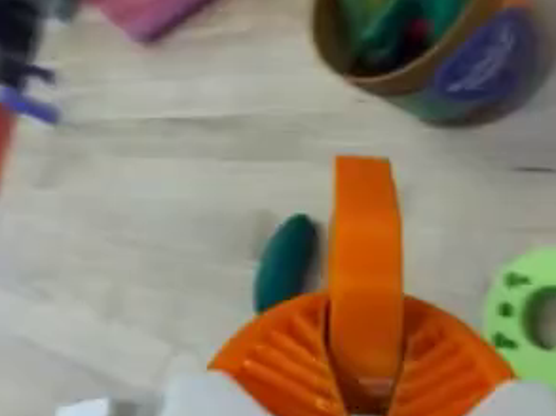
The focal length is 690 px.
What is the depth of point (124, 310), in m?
0.69
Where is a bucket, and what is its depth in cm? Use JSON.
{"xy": [467, 78], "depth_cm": 44.3}
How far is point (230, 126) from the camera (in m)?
0.67
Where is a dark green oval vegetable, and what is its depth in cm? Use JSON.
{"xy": [287, 259], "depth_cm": 54.6}
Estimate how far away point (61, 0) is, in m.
0.94
